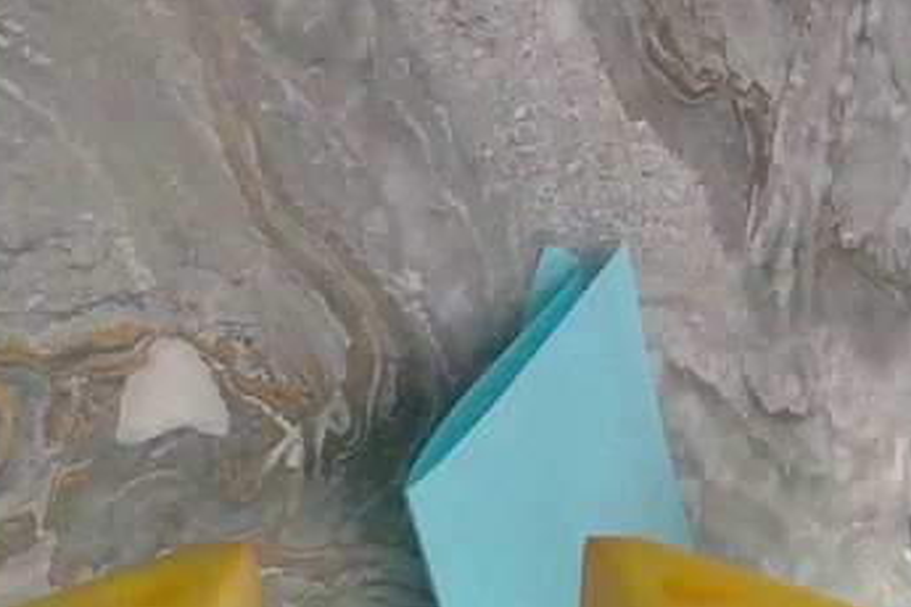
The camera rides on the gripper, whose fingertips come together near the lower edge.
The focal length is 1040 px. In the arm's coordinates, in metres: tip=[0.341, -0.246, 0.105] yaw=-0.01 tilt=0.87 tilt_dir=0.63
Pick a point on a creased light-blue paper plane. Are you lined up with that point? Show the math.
Creased light-blue paper plane: at (550, 457)
Where the gripper would land if lowered vertically: (14, 451)
Error right in the image ≈ 0.117 m
Error up in the image ≈ -0.016 m
Image right, in the arm's axes = (cos(yaw), sin(yaw)) = (cos(-0.01), sin(-0.01)) = (1.000, -0.010)
Image up, in the arm's axes = (-sin(yaw), cos(yaw)) = (0.010, 1.000)
Move = error right × image right + error up × image up = 0.117 × (1.000, -0.010) + (-0.016) × (0.010, 1.000) = (0.117, -0.017) m
New position = tip + move = (0.341, -0.246) + (0.117, -0.017) = (0.458, -0.263) m
Distance to move = √(0.117² + (-0.017)²) = 0.118 m
Lined up (within 0.02 m)? 0.118 ≥ 0.02, so no
